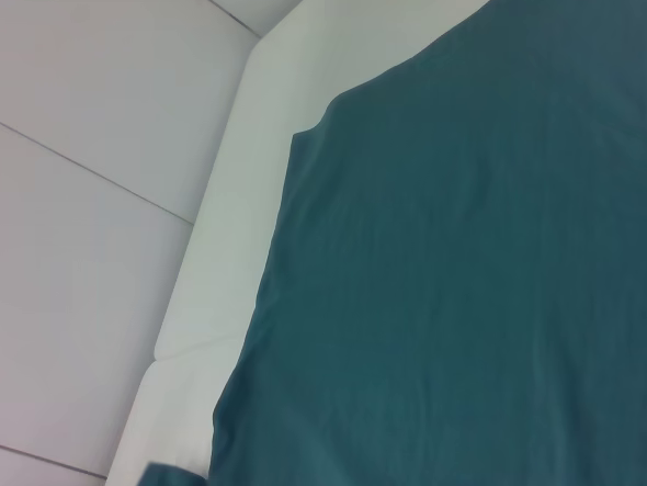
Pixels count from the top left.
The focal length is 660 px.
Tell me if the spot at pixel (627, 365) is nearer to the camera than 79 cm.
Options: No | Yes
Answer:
Yes
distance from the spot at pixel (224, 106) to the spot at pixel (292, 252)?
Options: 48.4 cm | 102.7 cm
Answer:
48.4 cm
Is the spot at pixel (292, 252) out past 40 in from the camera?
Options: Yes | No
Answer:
No
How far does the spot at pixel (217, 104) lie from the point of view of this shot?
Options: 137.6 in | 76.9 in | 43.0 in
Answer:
43.0 in
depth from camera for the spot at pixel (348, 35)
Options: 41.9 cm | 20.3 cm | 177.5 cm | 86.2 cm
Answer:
86.2 cm
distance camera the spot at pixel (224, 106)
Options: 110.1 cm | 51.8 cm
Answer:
110.1 cm
